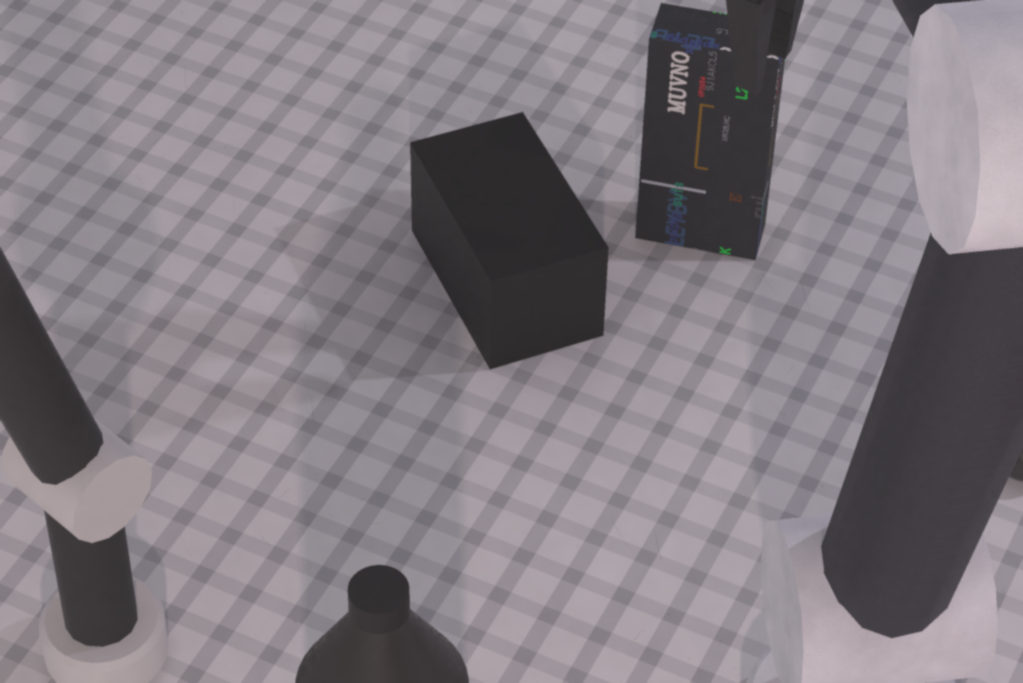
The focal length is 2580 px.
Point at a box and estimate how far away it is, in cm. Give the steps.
Position in the image: (508, 239)
Endpoints: (449, 131), (569, 345)
Span in the image = √((569 − 449)² + (345 − 131)²) = 245 px
True span ≈ 17.2 cm
Depth = focal length × true span / span in the image = 2580 × 17.2 / 245 = 181.1 cm
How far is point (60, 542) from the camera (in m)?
1.490
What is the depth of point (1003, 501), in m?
1.691
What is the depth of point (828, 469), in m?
1.708
